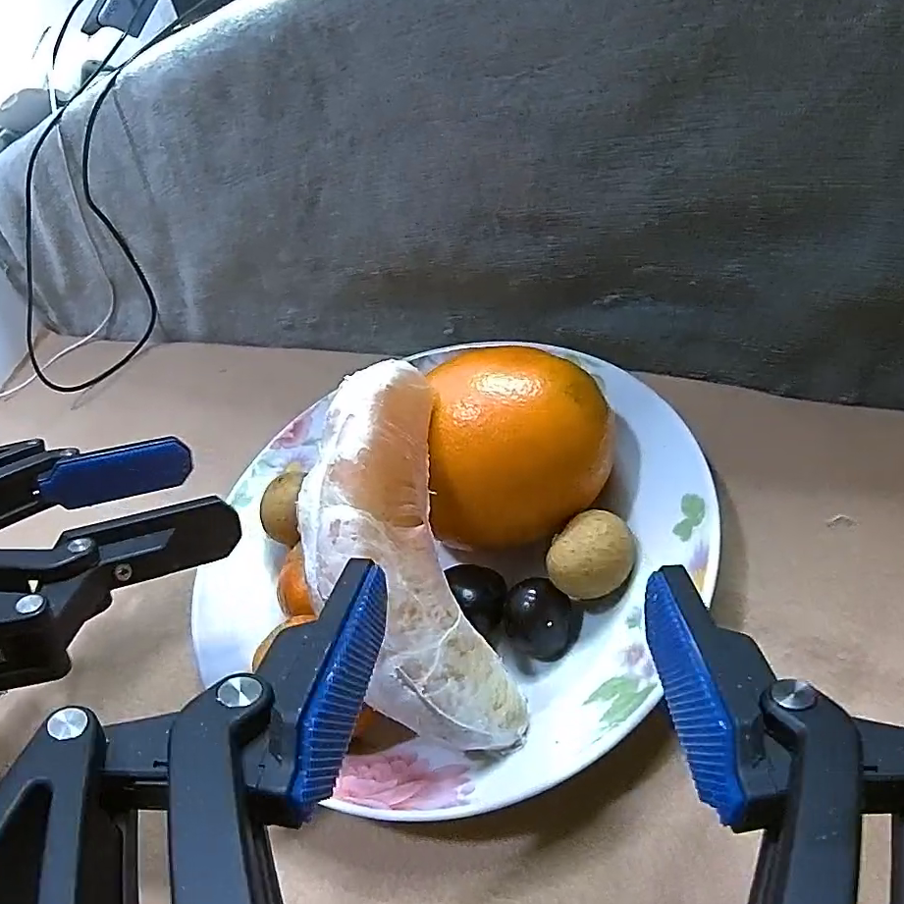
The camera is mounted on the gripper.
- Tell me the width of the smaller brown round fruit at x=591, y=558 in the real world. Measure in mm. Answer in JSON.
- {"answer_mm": 26}
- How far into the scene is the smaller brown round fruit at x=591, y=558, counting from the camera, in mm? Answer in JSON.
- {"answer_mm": 167}
